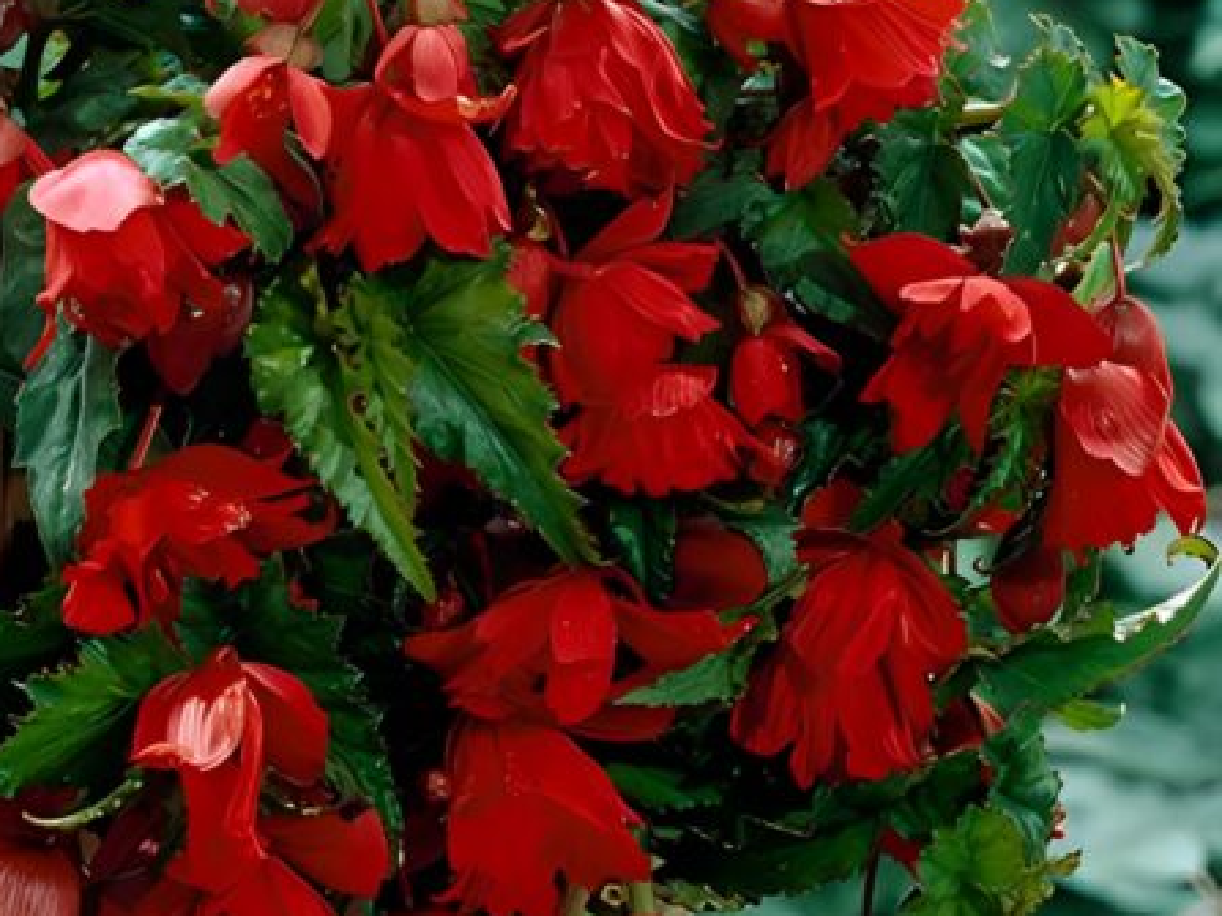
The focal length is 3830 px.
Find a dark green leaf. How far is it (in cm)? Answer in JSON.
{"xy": [487, 392], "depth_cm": 99.6}
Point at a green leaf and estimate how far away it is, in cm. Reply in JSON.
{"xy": [340, 411], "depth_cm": 98.7}
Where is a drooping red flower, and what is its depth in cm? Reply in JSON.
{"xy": [564, 649], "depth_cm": 100.3}
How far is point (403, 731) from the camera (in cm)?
107.8
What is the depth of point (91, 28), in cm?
110.0
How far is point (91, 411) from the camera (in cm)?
98.9
